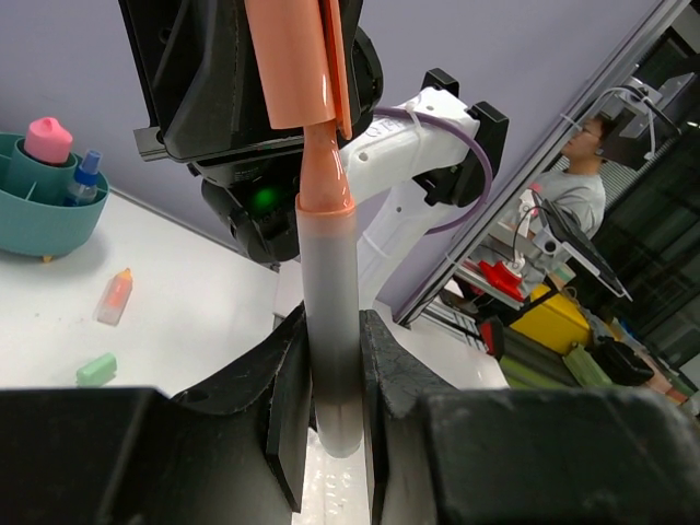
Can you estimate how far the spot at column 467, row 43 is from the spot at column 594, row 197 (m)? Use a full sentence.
The distance of the spot at column 594, row 197 from the spot at column 467, row 43 is about 1.023 meters.

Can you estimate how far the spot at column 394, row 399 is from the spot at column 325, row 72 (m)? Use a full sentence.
The distance of the spot at column 325, row 72 from the spot at column 394, row 399 is about 0.072 meters.

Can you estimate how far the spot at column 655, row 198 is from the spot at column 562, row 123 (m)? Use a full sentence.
The distance of the spot at column 562, row 123 from the spot at column 655, row 198 is about 4.200 meters.

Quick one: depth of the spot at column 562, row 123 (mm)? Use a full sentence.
Looking through the camera, the spot at column 562, row 123 is about 744 millimeters away.

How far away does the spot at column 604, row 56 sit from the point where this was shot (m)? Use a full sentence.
Relative to the camera, the spot at column 604, row 56 sits at a depth of 0.705 meters.

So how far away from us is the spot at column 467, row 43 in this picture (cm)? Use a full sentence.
The z-distance from the camera to the spot at column 467, row 43 is 68.4 centimeters.

